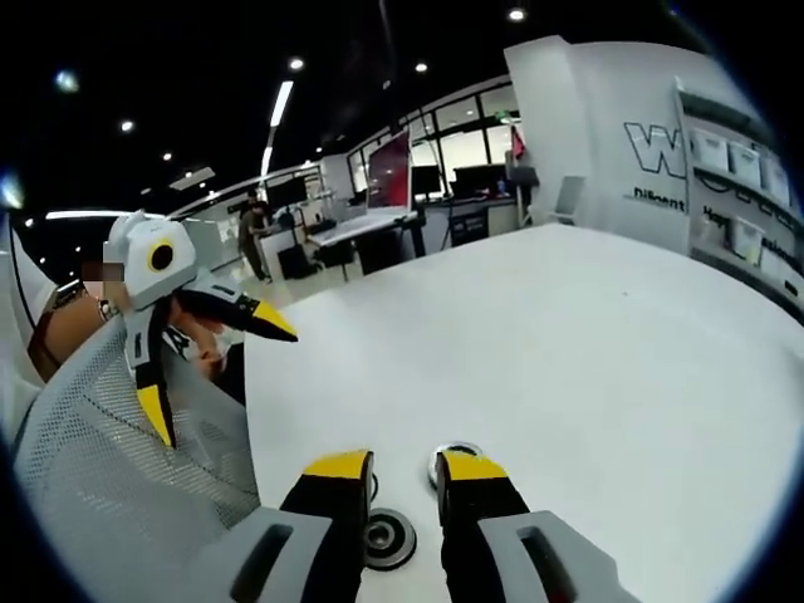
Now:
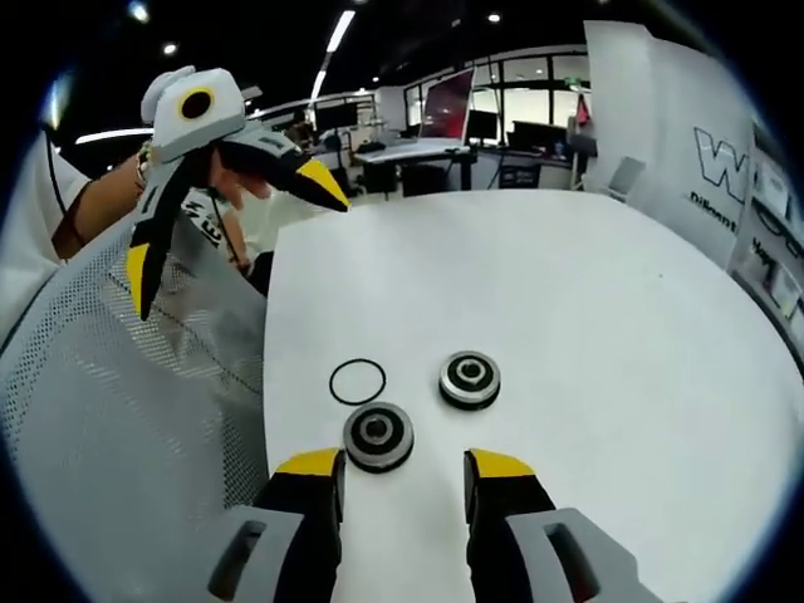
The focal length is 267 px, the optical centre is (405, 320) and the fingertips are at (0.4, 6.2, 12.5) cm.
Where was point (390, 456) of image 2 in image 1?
[395, 557]
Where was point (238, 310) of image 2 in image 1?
[219, 419]
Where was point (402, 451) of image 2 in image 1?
[406, 551]
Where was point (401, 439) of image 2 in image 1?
[403, 540]
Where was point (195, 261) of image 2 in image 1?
[169, 376]
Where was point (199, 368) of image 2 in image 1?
[193, 479]
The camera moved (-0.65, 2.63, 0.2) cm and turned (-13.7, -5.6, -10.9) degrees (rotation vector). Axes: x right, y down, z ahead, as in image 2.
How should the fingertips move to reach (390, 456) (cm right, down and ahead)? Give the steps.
Match in image 1: (395, 557)
Lens distortion: too large to triangulate
Depth ≈ 13.6 cm
Right of the camera ≈ -0.8 cm
Down from the camera ≈ 7.6 cm
Offset = (right, down, depth) - fingertips = (-0.8, 7.6, 13.6) - (0.4, 6.2, 12.5) = (-1.2, 1.4, 1.1) cm
Would closing now pinch that exact spot? maybe
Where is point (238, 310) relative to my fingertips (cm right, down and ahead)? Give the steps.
Match in image 1: (219, 419)
Lens distortion: too large to triangulate
Depth ≈ 24.9 cm
Right of the camera ≈ -18.2 cm
Down from the camera ≈ -1.1 cm
Offset = (right, down, depth) - fingertips = (-18.2, -1.1, 24.9) - (0.4, 6.2, 12.5) = (-18.6, -7.3, 12.4) cm
Would closing now pinch that exact spot? no
